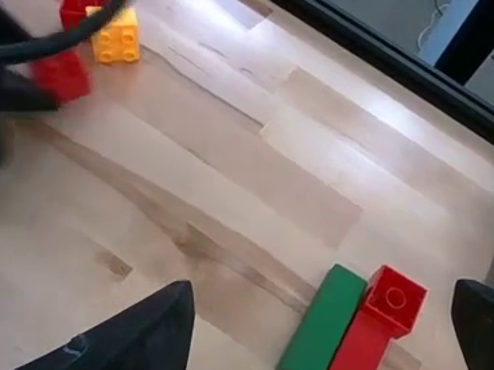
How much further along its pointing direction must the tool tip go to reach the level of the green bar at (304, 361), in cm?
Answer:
10.6 cm
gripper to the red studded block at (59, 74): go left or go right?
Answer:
Left
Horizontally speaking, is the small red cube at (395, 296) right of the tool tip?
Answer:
Yes
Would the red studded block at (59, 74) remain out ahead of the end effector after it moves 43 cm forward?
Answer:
No
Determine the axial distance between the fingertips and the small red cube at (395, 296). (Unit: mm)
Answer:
142 mm
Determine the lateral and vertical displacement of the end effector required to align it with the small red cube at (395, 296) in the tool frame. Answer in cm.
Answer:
Right 5.2 cm, down 7.9 cm
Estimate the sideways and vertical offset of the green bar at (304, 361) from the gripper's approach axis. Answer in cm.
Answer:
Left 0.4 cm, down 9.9 cm
